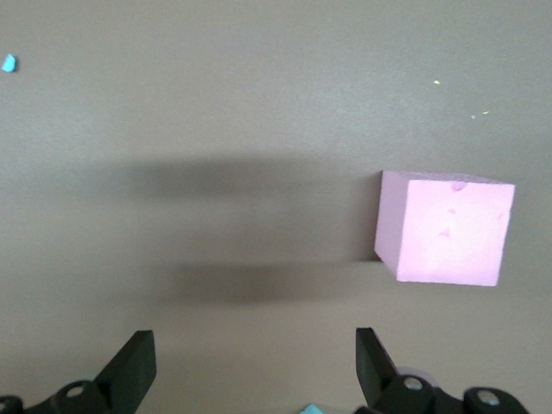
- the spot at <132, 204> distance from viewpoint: 264 mm.
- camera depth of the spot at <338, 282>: 266 mm.
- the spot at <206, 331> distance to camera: 279 mm.
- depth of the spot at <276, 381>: 284 mm.
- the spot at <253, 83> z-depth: 244 mm.
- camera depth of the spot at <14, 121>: 257 mm.
